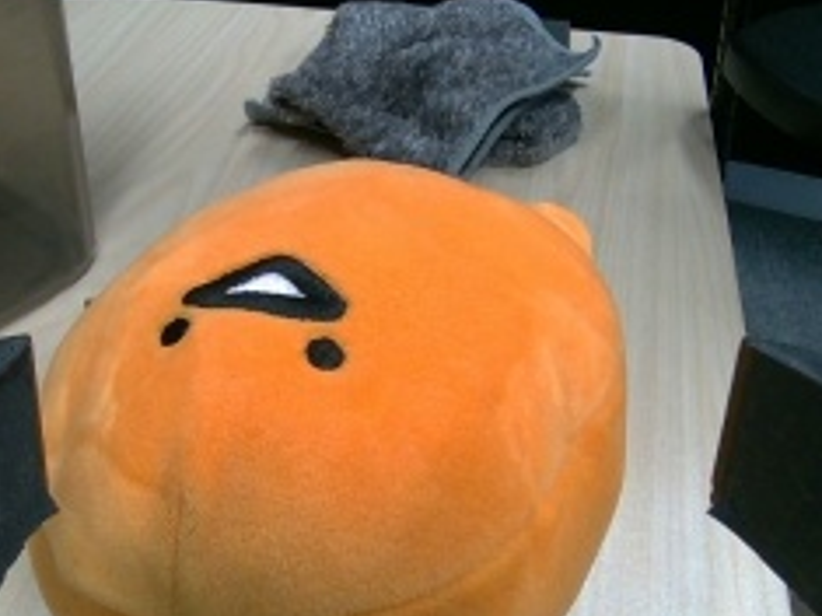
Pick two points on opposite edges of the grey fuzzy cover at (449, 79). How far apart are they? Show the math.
Physical size: about 13.1 cm
Edges: (313, 52), (574, 104)
Size in the image = sqrt((574 - 313)^2 + (104 - 52)^2) = 266 px
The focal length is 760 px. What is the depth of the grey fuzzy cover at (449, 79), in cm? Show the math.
Distance = focal length * physical size / size in the image = 760 * 13.1 / 266 = 37.4 cm
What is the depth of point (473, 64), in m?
0.359
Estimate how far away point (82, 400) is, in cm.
12.3
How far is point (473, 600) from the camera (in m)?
0.111
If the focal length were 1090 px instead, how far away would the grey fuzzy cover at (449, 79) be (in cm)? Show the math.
Distance = focal length * physical size / size in the image = 1090 * 13.1 / 266 = 53.7 cm
